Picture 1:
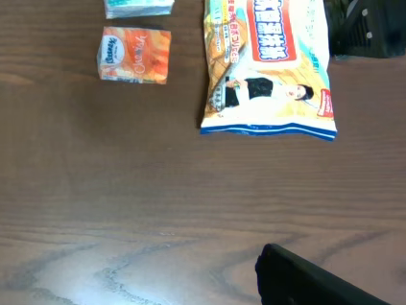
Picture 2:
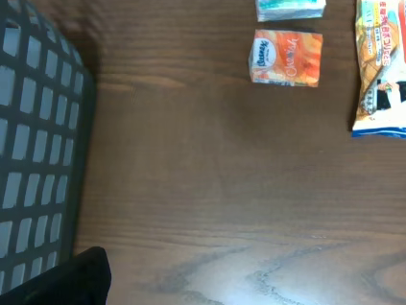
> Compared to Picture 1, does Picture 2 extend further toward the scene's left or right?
left
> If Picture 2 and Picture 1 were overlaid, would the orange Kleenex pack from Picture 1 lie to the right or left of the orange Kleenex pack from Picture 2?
left
